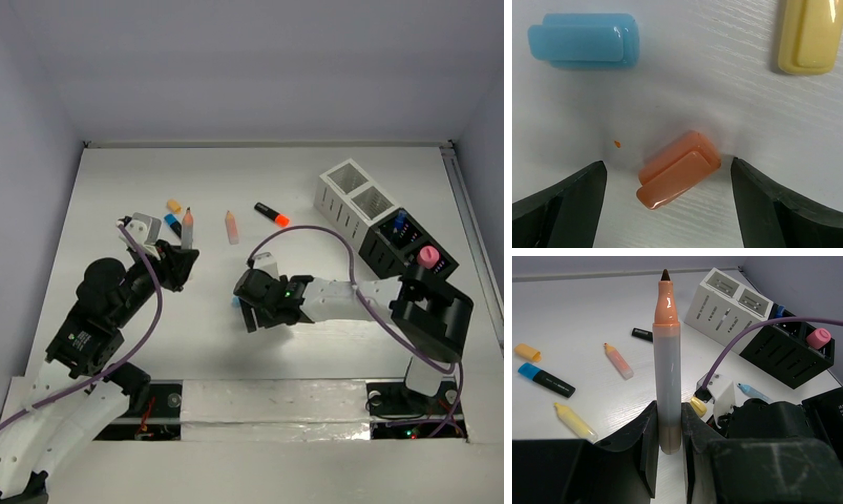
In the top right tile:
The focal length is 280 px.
I'd like the real length of the blue cap at (585, 39), please.
Answer:
Approximately 1.8 inches.
Do you know how wide the blue cap at (585, 39) is?
Answer:
Approximately 0.9 inches.
How far off is the blue cap at (585, 39) from the yellow cap at (814, 20)?
Answer:
Approximately 3.6 inches.
